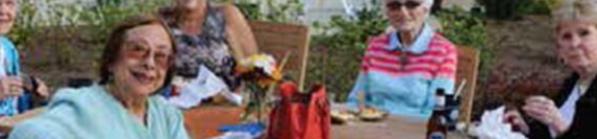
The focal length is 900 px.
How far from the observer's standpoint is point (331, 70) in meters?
5.88

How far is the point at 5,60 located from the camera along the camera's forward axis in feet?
10.6

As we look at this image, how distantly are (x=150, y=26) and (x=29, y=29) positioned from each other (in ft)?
16.0

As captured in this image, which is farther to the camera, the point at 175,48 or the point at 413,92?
the point at 413,92

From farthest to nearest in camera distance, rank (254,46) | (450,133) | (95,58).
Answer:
(95,58)
(254,46)
(450,133)

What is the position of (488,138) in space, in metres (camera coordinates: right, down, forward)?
(0.55, 0.20, 2.65)

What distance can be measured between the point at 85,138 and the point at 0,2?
1.28 metres

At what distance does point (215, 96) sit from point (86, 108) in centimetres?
119

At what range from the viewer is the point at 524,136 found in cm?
282

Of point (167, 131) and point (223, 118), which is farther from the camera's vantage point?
point (223, 118)

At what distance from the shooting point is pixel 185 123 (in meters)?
2.84

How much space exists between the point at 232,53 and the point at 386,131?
1.17m

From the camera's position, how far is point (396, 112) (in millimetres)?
3260

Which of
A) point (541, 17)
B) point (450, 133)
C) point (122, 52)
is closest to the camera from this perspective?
point (122, 52)

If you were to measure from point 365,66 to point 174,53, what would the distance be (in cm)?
133

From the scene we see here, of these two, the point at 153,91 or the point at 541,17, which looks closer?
the point at 153,91

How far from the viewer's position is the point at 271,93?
2946mm

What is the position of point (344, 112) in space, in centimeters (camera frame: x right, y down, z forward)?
(16, 15, 309)

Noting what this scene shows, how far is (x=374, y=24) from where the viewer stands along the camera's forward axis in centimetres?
682

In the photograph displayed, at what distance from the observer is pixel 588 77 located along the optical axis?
2917mm

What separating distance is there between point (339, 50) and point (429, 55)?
3280 mm

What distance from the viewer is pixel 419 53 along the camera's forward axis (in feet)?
11.0

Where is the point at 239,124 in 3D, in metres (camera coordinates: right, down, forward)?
(-0.19, 0.18, 2.87)
